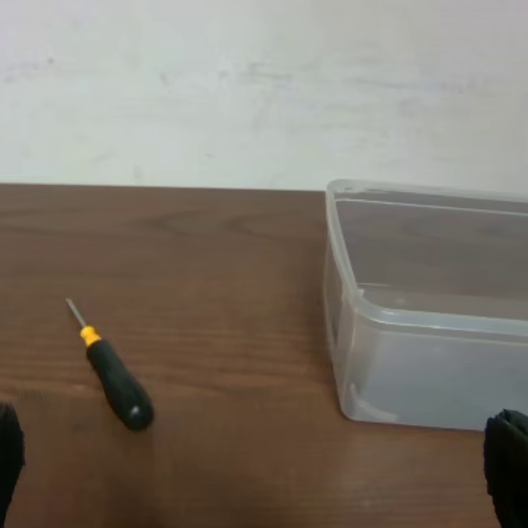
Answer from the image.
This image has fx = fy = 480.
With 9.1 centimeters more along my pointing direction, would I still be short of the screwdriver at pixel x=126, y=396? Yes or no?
yes
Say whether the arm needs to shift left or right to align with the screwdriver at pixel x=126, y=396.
left
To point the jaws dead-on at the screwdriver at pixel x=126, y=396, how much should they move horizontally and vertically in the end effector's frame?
left 7.9 centimeters, down 12.9 centimeters
